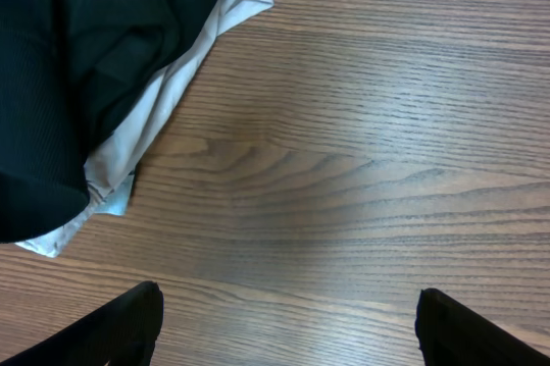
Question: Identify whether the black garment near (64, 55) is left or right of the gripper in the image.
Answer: It's left for the black garment near (64, 55).

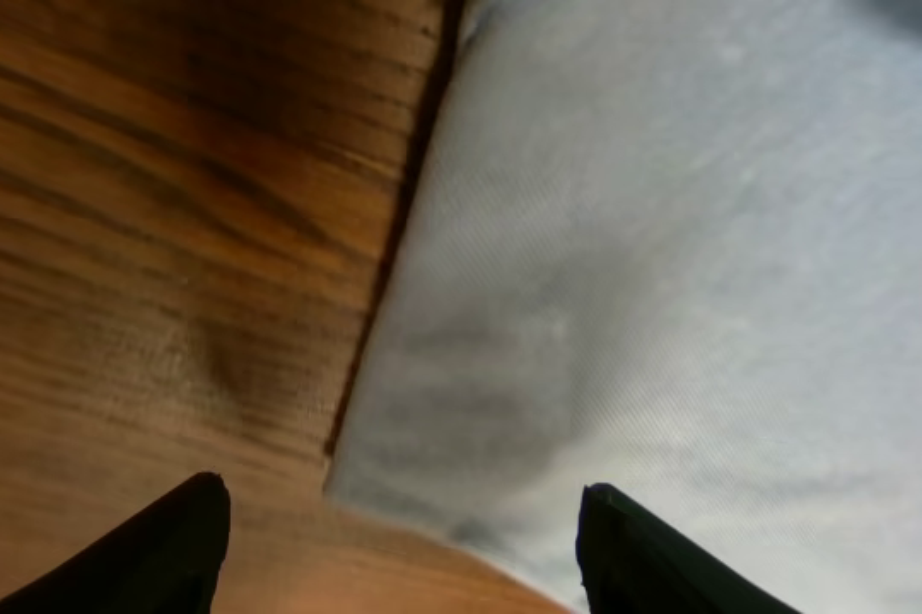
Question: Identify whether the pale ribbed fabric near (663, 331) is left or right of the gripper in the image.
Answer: It's right for the pale ribbed fabric near (663, 331).

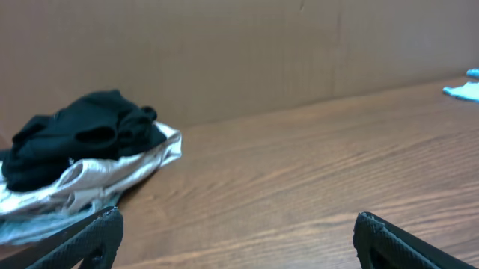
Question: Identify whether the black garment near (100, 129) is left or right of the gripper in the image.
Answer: It's left for the black garment near (100, 129).

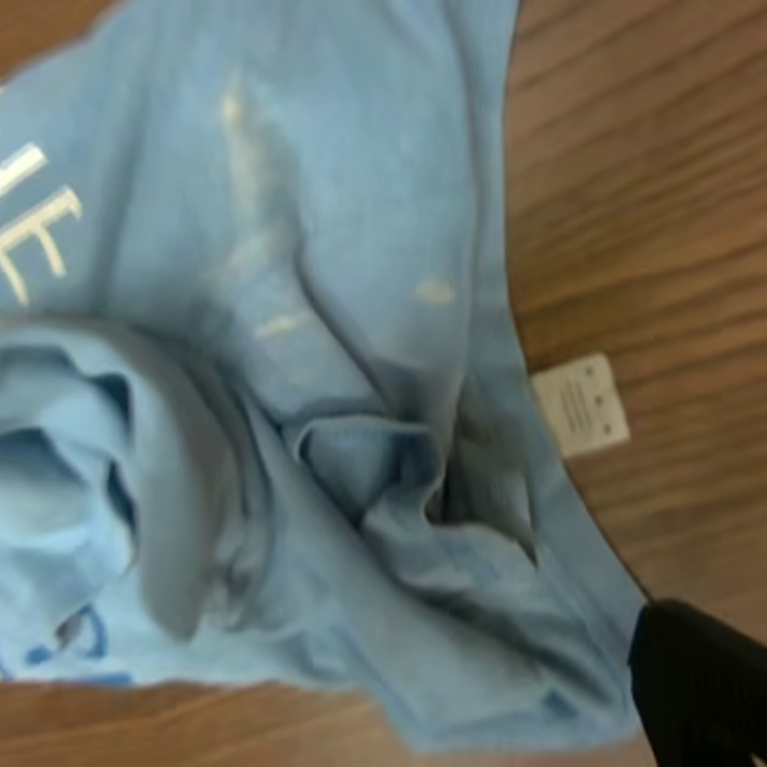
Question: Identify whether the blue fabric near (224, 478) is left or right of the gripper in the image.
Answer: It's left for the blue fabric near (224, 478).

